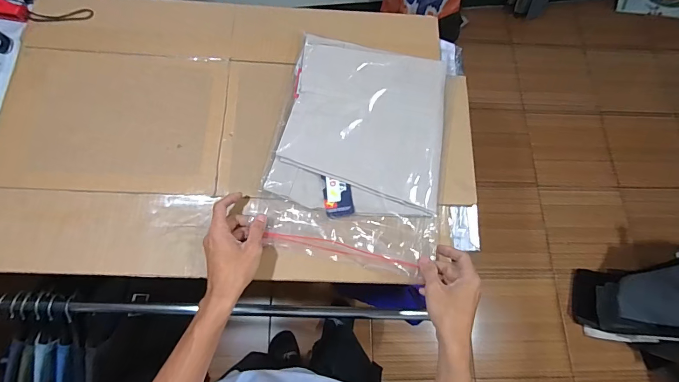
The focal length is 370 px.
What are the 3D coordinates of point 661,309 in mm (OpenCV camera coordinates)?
(1159, 428, 1345)

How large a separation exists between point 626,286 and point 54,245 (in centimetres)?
181.9

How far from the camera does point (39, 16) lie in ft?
2.236

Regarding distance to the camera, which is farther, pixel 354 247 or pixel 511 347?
pixel 511 347

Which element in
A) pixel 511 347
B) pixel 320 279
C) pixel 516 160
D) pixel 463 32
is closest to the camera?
pixel 320 279

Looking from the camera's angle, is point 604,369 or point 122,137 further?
point 604,369

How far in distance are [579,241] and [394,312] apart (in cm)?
142.5

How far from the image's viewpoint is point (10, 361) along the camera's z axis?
2.412 feet

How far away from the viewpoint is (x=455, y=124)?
65.3cm

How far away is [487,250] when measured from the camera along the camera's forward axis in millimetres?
1753

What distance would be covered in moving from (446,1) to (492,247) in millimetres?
1221

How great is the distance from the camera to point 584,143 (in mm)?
1795

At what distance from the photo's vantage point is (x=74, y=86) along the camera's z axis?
62.1cm

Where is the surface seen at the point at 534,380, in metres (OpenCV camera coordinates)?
(0.820, 0.799, 1.568)

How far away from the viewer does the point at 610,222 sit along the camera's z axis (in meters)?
1.714

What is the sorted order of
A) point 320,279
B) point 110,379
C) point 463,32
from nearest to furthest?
point 320,279 → point 110,379 → point 463,32

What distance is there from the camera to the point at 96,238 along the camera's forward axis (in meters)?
0.566

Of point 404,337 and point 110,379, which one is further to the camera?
point 404,337

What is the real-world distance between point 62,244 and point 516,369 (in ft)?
5.643

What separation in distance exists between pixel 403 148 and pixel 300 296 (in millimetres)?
1105

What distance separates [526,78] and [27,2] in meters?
2.015

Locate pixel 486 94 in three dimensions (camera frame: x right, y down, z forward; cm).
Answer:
(79.0, -52.0, 200.4)

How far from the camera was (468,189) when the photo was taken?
631 millimetres
